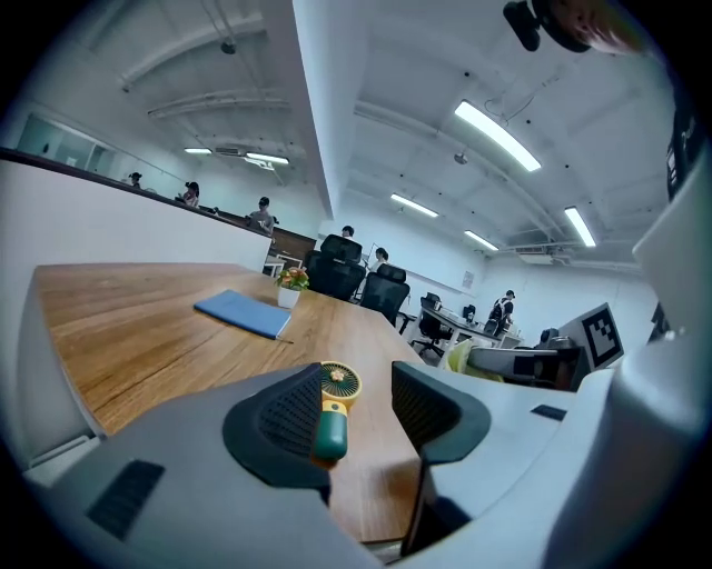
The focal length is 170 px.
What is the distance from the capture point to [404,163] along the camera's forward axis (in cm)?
328.4

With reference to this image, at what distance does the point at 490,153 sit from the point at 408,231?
3.316 meters

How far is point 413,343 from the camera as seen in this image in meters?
3.144

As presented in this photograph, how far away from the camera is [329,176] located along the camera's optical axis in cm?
268.4

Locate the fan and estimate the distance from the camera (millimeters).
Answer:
(337, 387), 213 millimeters

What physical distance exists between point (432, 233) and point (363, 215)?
7.900ft

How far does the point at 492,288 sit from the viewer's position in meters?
5.040

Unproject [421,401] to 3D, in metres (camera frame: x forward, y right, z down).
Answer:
(0.065, 0.030, 0.055)

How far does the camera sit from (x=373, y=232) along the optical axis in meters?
5.108

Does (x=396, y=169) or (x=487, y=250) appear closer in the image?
(x=396, y=169)

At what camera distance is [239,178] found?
424.2 cm

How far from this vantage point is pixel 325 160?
2.122 m

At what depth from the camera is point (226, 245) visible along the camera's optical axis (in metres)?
0.818

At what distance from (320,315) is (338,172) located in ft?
11.676

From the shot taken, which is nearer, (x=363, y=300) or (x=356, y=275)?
(x=356, y=275)

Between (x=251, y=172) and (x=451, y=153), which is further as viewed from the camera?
(x=251, y=172)

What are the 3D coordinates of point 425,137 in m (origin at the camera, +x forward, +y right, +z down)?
(2.288, 1.234, -2.568)

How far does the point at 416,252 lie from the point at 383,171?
2.685 metres
